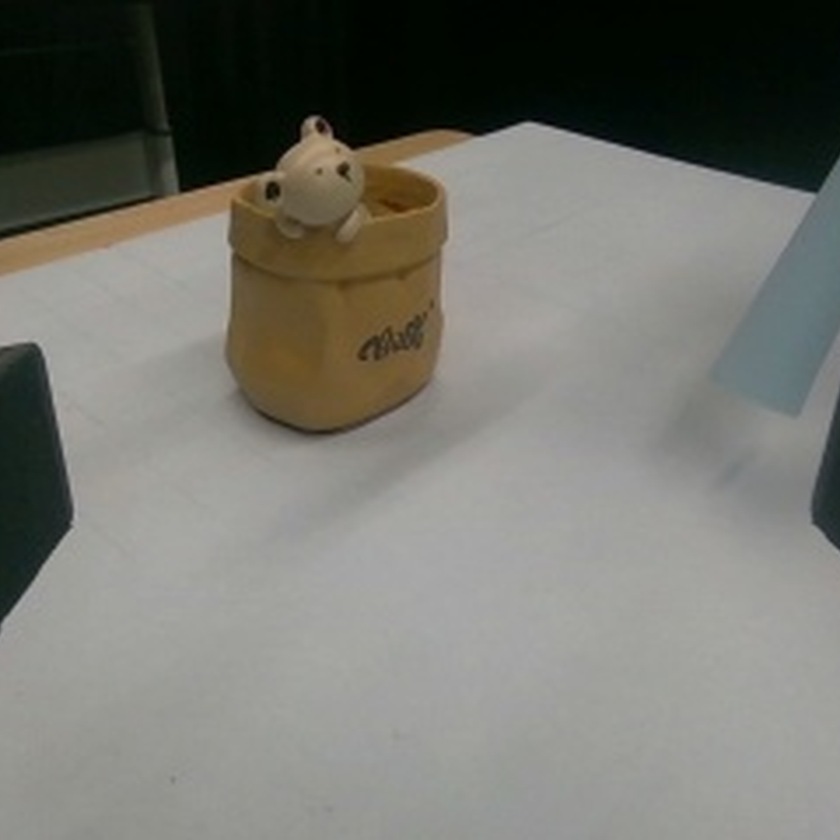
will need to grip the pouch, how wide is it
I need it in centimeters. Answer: 7.3 cm.
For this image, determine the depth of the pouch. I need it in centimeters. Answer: 25.2 cm.
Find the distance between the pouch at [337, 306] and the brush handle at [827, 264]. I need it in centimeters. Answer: 15.5 cm.
